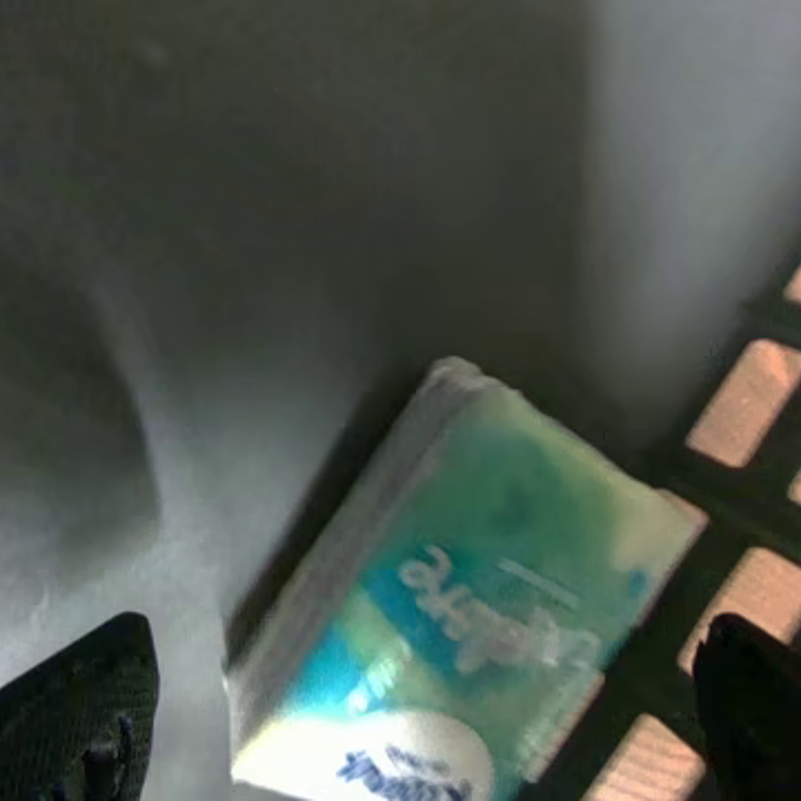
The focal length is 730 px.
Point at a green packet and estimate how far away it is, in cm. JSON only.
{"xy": [472, 588], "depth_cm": 11.5}
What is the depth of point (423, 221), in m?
0.126
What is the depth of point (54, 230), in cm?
10.0
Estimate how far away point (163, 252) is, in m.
0.108
